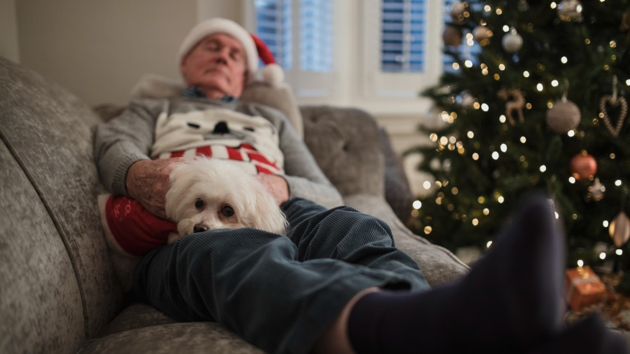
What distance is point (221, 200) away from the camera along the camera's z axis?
1.11 m

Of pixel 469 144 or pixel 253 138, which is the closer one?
pixel 253 138

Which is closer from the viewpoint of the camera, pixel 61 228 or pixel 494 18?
pixel 61 228

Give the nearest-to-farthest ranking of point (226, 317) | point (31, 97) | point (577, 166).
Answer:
1. point (226, 317)
2. point (31, 97)
3. point (577, 166)

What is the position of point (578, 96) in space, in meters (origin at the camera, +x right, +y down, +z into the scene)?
(1.13, -0.34, 1.97)

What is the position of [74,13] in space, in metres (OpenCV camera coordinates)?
(-1.15, -0.78, 2.20)

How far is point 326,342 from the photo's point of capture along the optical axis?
741 millimetres

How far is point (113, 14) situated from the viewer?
7.41ft

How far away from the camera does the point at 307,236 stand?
3.53 ft

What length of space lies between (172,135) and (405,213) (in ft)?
3.99

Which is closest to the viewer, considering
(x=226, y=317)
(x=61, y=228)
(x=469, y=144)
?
(x=226, y=317)

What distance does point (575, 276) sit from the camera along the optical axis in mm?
2102

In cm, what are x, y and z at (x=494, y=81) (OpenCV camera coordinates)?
(85, -45, 219)

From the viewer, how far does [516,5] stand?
86.5 inches

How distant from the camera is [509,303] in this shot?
2.00 feet

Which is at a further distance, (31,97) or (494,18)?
(494,18)

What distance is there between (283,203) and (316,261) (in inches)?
22.3

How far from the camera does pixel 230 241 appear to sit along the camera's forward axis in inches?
37.0

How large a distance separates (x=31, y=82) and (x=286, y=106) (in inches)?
40.0

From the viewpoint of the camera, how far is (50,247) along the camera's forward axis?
3.08 ft

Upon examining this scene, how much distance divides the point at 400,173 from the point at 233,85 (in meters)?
0.98

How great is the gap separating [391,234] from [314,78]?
234 cm

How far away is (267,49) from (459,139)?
107 centimetres
